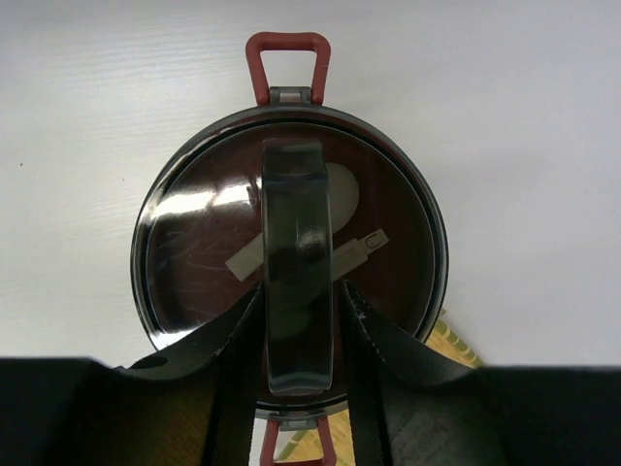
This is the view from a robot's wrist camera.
Q: In this picture, how far from the camera is the red loop handle located at [288, 39], in inches? Just the number.
A: 6.8
Q: Which is closer to where the photo was taken from, pixel [613, 137] or pixel [289, 219]?
A: pixel [289, 219]
Q: Check: pixel [100, 196] nearer than 9 inches to camera?
A: no
Q: Please estimate how far the red loop handle located at [288, 39] lies from pixel [100, 196]. [inches] Just the number.
A: 9.4
Q: Pixel [427, 304] closer than 10 inches to the lens?
A: yes
Q: need distance pixel [613, 137] to pixel [289, 219]
[inches] Just the number.
A: 15.6
Q: How far away from the viewer does pixel [420, 251] sit, in inches? Just the number.
A: 7.1
Q: Depth reading at pixel [460, 293], in inches? Just the number.
A: 14.5
